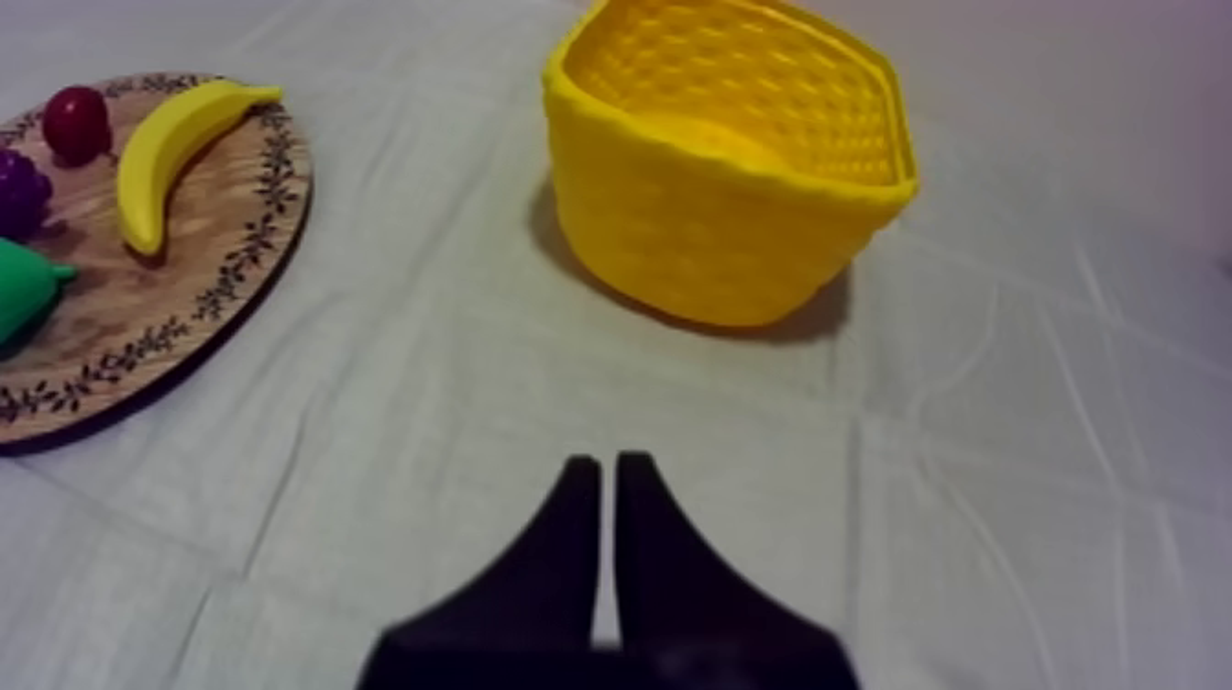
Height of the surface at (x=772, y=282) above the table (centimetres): 4.4
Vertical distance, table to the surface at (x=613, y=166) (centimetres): 8.5
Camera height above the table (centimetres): 25.8
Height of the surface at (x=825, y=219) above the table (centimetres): 9.1
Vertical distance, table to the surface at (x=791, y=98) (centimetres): 4.6
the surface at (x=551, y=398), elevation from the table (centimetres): 0.0
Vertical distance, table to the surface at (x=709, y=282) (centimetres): 3.6
